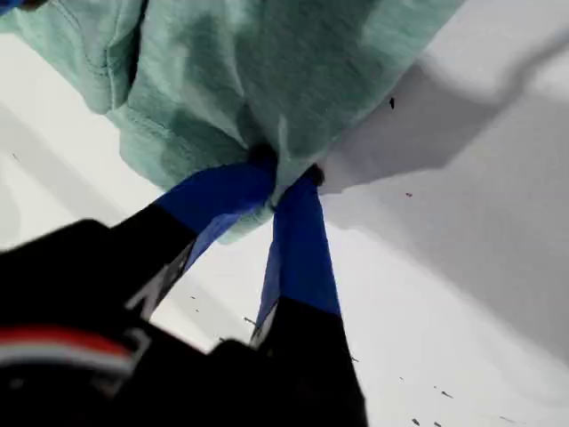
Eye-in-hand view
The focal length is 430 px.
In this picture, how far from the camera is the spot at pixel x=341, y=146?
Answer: Around 142 mm.
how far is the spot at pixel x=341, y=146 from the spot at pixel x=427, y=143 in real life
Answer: Around 27 mm.
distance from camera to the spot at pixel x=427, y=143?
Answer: Around 127 mm.
